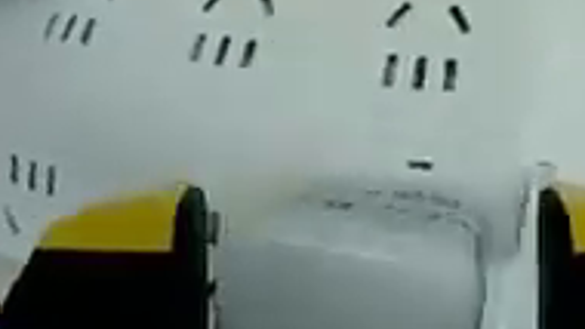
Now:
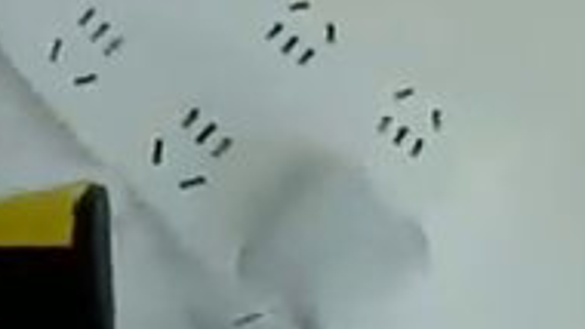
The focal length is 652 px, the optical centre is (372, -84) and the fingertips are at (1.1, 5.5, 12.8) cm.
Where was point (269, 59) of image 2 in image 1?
[207, 84]
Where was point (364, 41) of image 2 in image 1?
out of view
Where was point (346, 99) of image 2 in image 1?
[323, 71]
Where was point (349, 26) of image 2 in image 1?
out of view
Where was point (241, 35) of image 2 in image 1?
[165, 77]
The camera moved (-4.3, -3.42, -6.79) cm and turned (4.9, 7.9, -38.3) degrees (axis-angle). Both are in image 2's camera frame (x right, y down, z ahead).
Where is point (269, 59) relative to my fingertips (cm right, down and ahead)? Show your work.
Match in image 1: (207, 84)
Lens distortion: small
With the camera's turn undone = (207, 84) rotated by (-4.9, -7.9, 38.3) degrees = (16, -29)
Disparity in x = 16 − 269 = -253 px
Pixels from centre = 16 − 372 = -356 px
Depth = (focal length × move right − pixels from centre × move ahead) ÷ disparity = (652 × (-4.3) − (-356) × (-6.79)) ÷ (-253) = (-2803.6 − 2417.24) ÷ (-253) = -5220.84 ÷ (-253) = 20.6 cm
Right of the camera ≈ -3.3 cm
Down from the camera ≈ 4.7 cm
From the fingertips = (right, down, depth) − fingertips = (-3.3, 4.7, 20.6) − (1.1, 5.5, 12.8) = (-4.4, -0.8, 7.8) cm
Between the fingers? no
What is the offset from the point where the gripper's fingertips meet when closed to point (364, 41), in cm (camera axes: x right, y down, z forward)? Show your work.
Match in image 1: out of view, so can't triangulate
Depth by eye ≈ 21.9 cm
Right of the camera = (x − centre x) × depth ÷ focal length = (364 − 372) × 21.9 ÷ 652 = -0.3 cm
Down from the camera = (y − centre y) × depth ÷ focal length = (41 − (-84)) × 21.9 ÷ 652 = 4.2 cm
From the fingertips = (right, down, depth) − fingertips = (-0.3, 4.2, 21.9) − (1.1, 5.5, 12.8) = (-1.4, -1.3, 9.1) cm
Between the fingers? no
